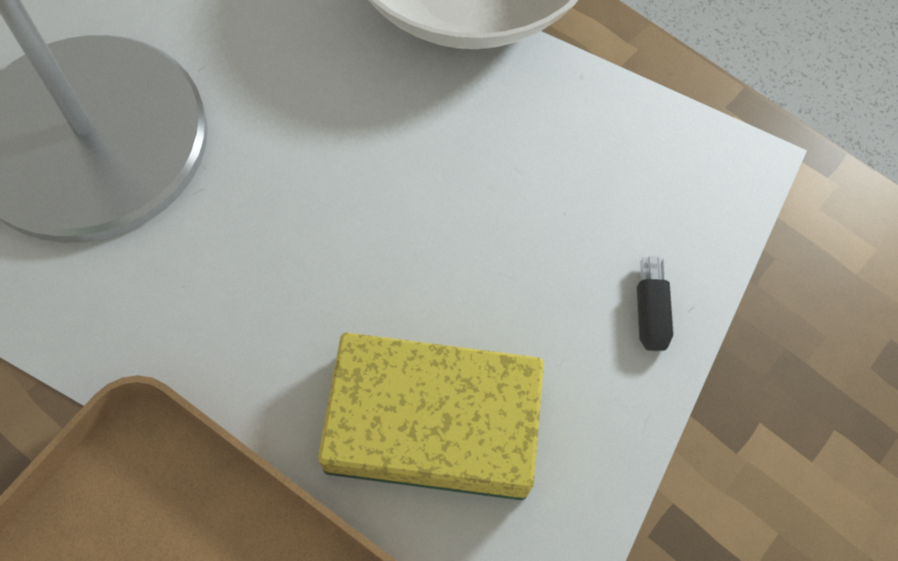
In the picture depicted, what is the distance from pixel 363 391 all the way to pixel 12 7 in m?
0.24

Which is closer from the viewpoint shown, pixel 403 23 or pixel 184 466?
pixel 184 466

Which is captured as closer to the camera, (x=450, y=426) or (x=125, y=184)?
(x=450, y=426)

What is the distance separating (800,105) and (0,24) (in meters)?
1.24

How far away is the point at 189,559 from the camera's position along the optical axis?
1.429 ft

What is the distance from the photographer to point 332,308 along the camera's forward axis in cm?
49.4

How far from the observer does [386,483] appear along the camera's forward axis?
0.46 m

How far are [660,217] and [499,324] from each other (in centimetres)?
11.8

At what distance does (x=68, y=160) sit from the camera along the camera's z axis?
0.51 meters

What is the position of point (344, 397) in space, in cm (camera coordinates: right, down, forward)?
(-5.1, 5.8, 44.5)

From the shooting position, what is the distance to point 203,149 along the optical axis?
52.7cm

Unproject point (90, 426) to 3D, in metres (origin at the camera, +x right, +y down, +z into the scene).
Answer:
(-0.181, 0.074, 0.454)

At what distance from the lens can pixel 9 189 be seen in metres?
0.50

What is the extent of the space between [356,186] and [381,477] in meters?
0.17

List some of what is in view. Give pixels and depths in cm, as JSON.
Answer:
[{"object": "plug", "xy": [654, 305], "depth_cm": 48.6}]

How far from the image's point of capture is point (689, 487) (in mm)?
463

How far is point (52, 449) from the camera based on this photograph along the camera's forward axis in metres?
0.43
